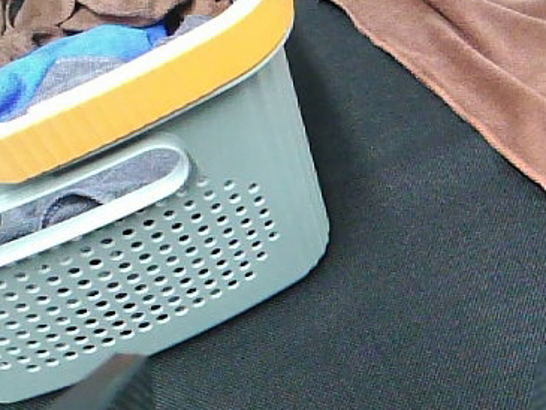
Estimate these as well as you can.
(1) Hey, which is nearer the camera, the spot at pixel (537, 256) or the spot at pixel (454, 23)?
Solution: The spot at pixel (537, 256).
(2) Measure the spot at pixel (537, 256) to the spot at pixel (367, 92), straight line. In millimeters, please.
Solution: 186 mm.
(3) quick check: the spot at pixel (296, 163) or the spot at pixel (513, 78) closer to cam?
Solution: The spot at pixel (296, 163).
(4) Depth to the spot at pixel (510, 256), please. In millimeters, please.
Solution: 416 mm.
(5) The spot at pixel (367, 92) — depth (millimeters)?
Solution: 534 mm.
